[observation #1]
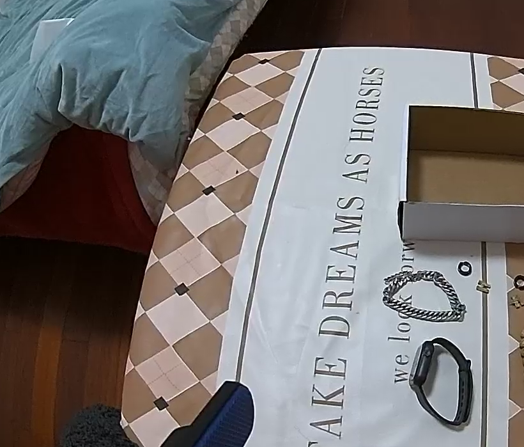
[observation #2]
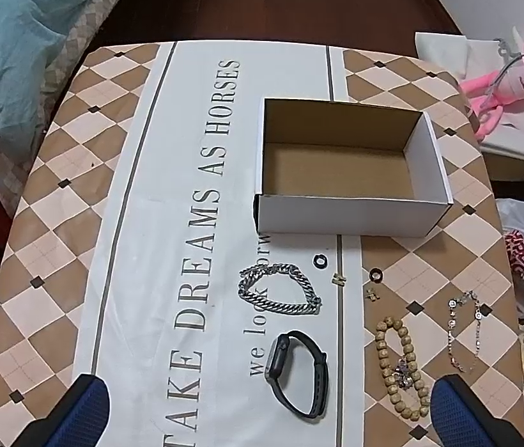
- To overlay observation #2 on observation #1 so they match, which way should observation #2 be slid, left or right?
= right
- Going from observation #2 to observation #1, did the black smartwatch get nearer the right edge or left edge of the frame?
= right edge
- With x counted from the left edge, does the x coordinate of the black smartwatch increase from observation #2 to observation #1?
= yes
